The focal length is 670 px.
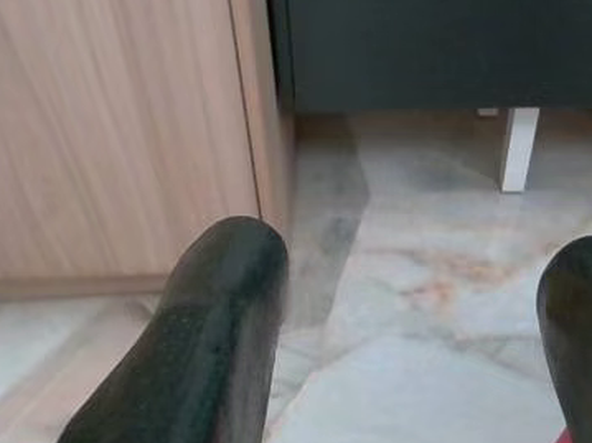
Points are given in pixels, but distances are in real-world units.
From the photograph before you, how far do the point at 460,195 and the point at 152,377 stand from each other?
107.4cm

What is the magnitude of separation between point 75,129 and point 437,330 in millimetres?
508

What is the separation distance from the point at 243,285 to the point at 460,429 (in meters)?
0.744

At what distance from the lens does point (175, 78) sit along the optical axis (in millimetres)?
679

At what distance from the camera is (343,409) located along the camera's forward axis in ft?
2.616

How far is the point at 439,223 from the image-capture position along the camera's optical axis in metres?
1.050

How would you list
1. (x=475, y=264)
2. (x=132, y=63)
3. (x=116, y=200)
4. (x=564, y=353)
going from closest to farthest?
(x=564, y=353)
(x=132, y=63)
(x=116, y=200)
(x=475, y=264)

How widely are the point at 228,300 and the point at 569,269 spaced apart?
0.168 ft

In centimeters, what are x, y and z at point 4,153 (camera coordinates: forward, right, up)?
(74.6, -31.0, 7.1)

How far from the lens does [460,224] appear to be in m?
1.043

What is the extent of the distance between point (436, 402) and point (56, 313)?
1.723ft

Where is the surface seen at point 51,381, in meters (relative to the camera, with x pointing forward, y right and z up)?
(0.856, -0.302, -0.200)

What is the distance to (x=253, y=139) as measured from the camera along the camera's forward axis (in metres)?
0.727

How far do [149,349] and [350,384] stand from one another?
2.564 ft

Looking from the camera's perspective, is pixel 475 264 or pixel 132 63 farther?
pixel 475 264

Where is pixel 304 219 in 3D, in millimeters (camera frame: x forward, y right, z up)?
(1072, 13, 2)

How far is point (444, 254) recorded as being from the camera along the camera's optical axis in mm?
992

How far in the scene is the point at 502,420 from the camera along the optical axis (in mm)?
764

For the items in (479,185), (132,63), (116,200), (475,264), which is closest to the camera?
(132,63)

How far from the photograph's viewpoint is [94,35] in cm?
65.2

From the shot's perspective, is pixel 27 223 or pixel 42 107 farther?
pixel 27 223

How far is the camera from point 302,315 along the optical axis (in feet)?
3.007

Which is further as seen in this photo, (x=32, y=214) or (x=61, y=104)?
(x=32, y=214)
